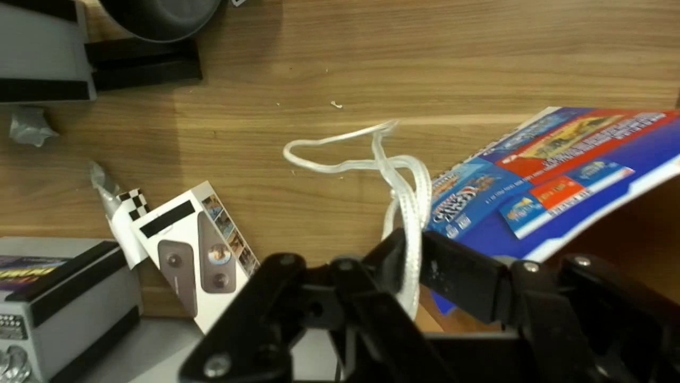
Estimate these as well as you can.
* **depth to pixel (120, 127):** 57.2 centimetres
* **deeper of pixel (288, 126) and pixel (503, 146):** pixel (288, 126)
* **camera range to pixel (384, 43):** 51.7 centimetres
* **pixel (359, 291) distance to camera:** 11.0 centimetres
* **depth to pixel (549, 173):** 32.2 centimetres
